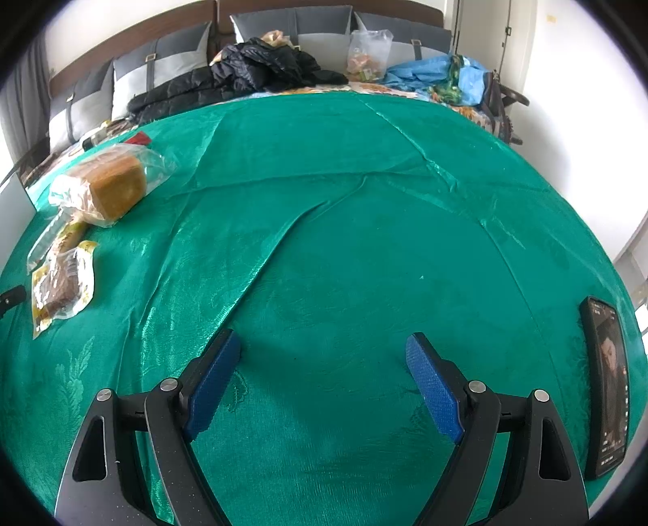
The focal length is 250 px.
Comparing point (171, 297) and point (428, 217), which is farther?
point (428, 217)

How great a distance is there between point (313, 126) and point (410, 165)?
0.14 metres

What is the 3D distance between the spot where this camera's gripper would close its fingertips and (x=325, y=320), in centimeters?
1.2

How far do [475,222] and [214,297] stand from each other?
0.20m

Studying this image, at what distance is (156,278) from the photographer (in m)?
0.14

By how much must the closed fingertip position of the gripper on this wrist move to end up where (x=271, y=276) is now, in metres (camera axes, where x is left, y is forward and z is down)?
(0.029, 0.010, -0.031)

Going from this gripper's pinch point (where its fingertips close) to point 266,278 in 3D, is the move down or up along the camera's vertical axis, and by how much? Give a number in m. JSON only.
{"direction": "up", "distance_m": 0.030}

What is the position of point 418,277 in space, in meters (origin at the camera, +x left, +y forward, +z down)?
(-0.058, 0.139, 0.006)

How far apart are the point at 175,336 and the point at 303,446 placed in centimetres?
8.6

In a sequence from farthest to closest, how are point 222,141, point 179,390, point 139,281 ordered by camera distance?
point 222,141 → point 139,281 → point 179,390

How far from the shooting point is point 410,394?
9.9 centimetres

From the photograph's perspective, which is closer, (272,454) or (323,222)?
(272,454)

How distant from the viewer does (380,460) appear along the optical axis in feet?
0.27

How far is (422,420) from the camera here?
91 mm

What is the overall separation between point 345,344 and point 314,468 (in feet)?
0.20

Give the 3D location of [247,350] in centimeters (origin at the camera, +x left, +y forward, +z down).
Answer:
(3.6, 11.2, 4.0)

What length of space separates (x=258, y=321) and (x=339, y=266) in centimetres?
5.5

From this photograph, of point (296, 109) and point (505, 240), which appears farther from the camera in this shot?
point (296, 109)

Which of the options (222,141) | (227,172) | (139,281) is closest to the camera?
(139,281)

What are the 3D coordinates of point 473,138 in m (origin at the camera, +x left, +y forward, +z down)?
(-0.239, 0.297, -0.202)

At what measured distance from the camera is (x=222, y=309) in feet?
0.41

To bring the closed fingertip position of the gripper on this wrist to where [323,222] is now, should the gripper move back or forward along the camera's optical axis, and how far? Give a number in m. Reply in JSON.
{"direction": "forward", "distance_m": 0.037}

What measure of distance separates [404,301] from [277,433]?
0.09 meters

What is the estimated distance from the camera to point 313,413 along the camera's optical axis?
0.312 feet

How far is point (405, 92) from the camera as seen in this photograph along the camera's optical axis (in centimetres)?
77.4

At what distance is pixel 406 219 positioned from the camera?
0.559 ft

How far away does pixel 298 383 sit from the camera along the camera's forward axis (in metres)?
0.10
